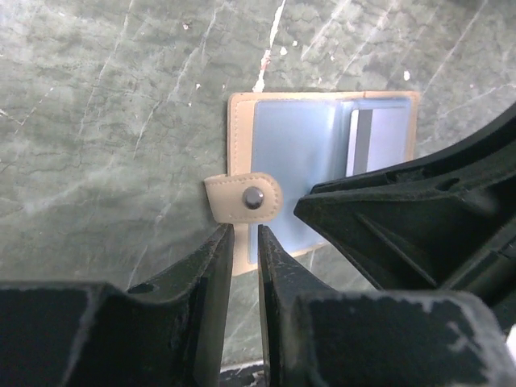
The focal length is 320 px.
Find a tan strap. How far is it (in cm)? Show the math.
Pixel: (224, 189)
Endpoints: (209, 200), (282, 195)
Apparent size = √((282 − 209)² + (200 − 195)²) = 73 px
Real size ≈ 3.7 cm
Distance = focal length × real size / apparent size = 320 × 3.7 / 73 = 16.2 cm
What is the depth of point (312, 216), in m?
0.173
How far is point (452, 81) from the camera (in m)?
0.260
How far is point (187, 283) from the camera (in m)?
0.081
